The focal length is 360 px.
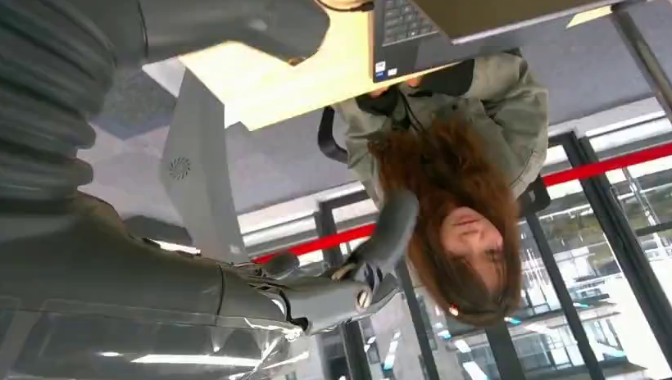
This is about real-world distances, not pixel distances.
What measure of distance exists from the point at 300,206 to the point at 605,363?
9.854 feet

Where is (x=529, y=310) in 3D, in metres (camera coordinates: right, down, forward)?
(1.710, 1.068, 3.108)

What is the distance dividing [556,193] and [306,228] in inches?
100.52

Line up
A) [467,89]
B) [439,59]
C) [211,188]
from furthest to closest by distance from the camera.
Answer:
[211,188] → [467,89] → [439,59]

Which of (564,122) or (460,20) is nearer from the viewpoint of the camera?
(460,20)

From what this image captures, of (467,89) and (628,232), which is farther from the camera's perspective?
(628,232)

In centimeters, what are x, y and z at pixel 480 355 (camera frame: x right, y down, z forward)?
(126.8, 145.8, 308.7)

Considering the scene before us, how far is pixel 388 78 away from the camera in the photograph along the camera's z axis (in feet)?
2.177

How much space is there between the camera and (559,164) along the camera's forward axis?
3.555 m

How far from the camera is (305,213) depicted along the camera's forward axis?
12.909ft

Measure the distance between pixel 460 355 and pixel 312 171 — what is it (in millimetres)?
2085

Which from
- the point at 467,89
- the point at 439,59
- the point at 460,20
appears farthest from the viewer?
the point at 467,89

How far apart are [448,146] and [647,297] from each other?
3262 mm

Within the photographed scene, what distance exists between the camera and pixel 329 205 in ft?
12.603

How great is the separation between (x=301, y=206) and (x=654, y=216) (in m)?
3.251

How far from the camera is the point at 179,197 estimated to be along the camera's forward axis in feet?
4.297

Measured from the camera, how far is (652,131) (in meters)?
3.515

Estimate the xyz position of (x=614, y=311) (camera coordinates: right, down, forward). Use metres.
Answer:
(2.353, 1.031, 2.973)

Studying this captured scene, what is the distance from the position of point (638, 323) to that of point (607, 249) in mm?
627

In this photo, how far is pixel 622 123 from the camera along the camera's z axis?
3480 mm

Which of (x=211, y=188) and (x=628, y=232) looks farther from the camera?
(x=628, y=232)

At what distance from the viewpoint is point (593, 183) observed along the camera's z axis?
3.231 m

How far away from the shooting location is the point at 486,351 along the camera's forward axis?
10.123 ft
